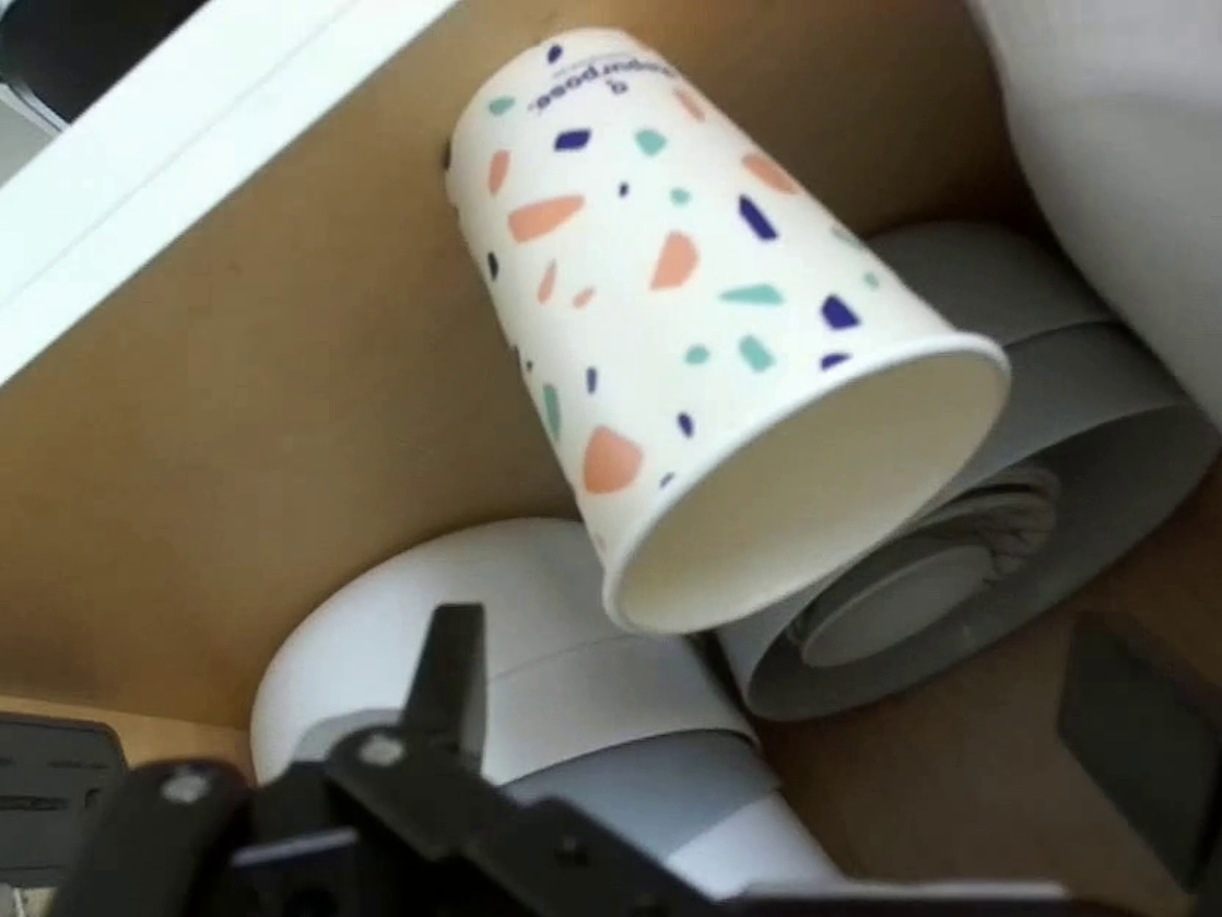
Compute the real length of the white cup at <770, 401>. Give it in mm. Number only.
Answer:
123
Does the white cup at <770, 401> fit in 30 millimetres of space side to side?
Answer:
No
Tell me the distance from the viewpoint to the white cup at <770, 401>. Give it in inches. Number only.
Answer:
6.7
